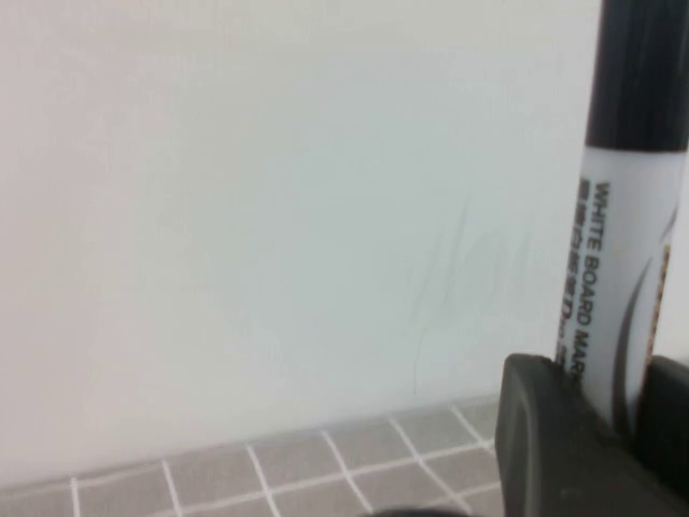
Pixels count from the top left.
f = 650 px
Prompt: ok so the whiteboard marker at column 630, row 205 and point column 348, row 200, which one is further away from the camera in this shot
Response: point column 348, row 200

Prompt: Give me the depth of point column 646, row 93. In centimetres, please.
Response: 9.0

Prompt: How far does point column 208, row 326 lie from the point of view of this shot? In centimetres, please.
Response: 36.9

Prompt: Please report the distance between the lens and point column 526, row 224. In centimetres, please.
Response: 43.1

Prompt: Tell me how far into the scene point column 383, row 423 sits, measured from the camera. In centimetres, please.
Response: 45.1

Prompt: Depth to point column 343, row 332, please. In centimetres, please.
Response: 40.8

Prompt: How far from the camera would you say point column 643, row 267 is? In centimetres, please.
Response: 10.0

